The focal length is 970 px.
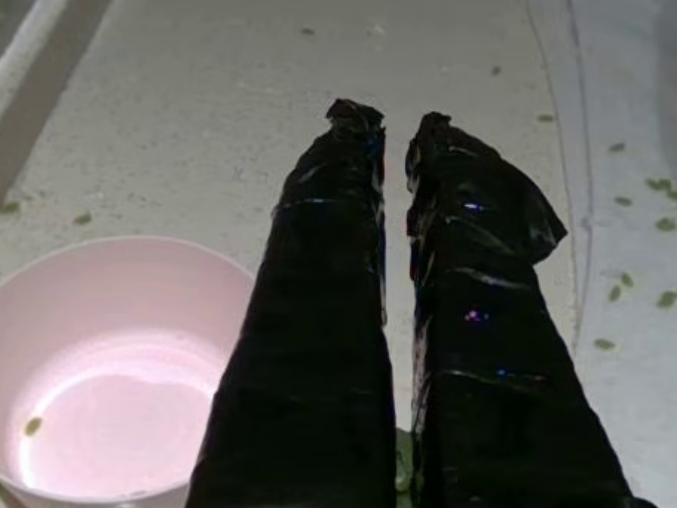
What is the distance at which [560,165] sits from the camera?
0.49m

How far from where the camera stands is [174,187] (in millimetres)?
465

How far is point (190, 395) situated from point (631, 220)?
0.22 metres

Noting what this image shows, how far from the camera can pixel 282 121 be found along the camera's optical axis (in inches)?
19.94

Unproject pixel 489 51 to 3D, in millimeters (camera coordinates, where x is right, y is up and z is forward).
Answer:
(85, 116, 559)

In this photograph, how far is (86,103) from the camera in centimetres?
50.8

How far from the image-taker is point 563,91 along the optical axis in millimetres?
531

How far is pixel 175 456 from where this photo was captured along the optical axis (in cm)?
35.4

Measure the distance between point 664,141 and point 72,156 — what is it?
0.971 ft

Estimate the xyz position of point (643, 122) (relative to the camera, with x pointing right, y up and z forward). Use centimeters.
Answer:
(15.6, 6.8, 51.0)

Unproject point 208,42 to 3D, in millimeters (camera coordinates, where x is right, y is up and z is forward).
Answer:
(-75, 122, 555)

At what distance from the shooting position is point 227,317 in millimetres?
372

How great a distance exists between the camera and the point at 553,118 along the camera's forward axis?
517 mm

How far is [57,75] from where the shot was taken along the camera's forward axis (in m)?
0.50
